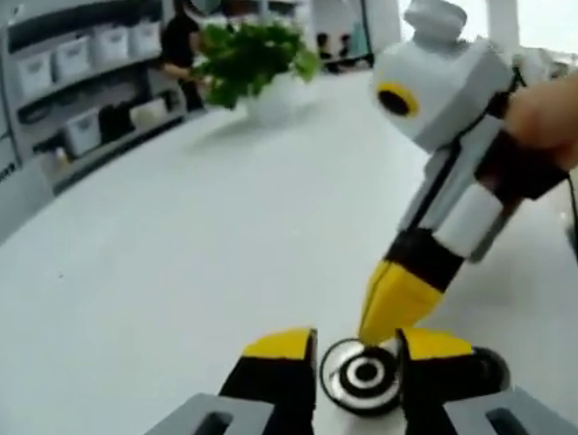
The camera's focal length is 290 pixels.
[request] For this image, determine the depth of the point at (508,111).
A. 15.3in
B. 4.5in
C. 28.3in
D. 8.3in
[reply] B
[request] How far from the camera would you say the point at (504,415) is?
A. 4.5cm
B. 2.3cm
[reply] A
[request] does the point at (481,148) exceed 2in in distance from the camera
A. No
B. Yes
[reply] B
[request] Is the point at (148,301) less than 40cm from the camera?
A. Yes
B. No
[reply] A
